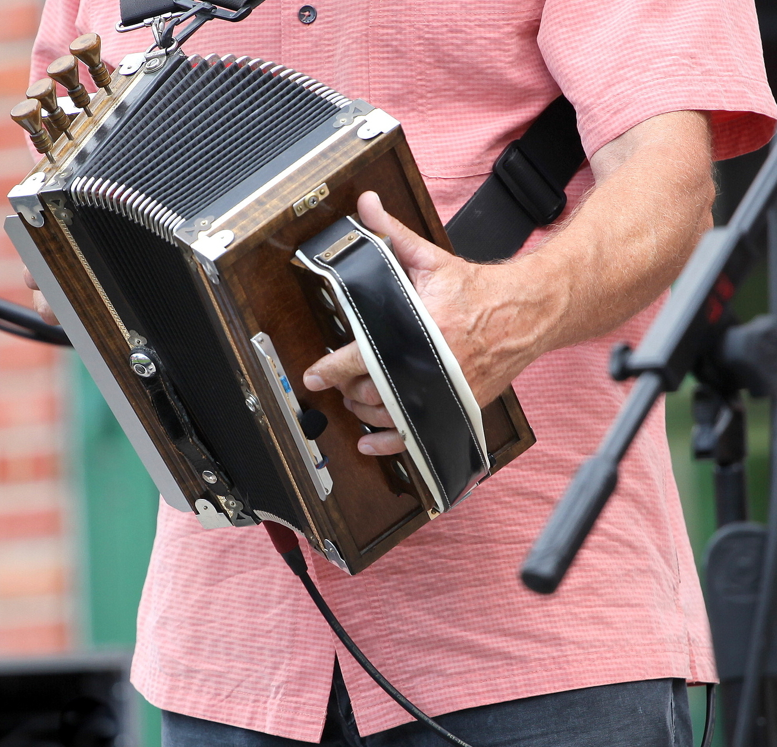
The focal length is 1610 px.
The actual length of the silver metal strip is close to 5.2in.
The camera is separated from the button accordion @ (251, 294) by 46.6in.
Between the padded strap section @ (402, 356) and the strap buckle, the lens is nearest to the padded strap section.
